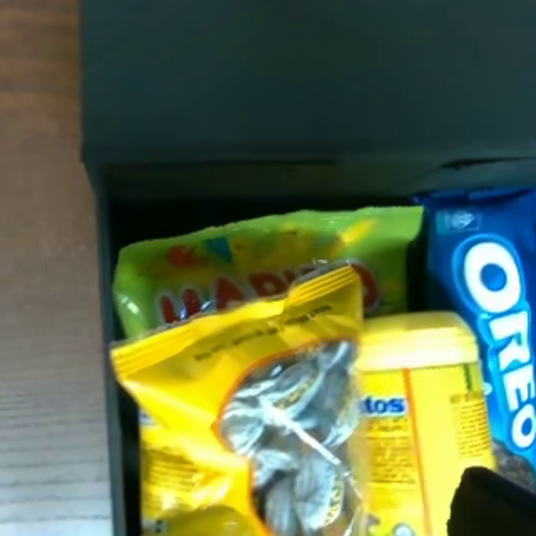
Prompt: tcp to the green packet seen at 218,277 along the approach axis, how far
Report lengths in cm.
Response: 10.3

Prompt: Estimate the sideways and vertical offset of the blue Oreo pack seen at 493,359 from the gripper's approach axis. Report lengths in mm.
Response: right by 114; down by 38

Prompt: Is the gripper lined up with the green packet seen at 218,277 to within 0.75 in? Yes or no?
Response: Yes.

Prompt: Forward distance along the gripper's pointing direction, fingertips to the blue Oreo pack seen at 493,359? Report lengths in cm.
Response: 10.6

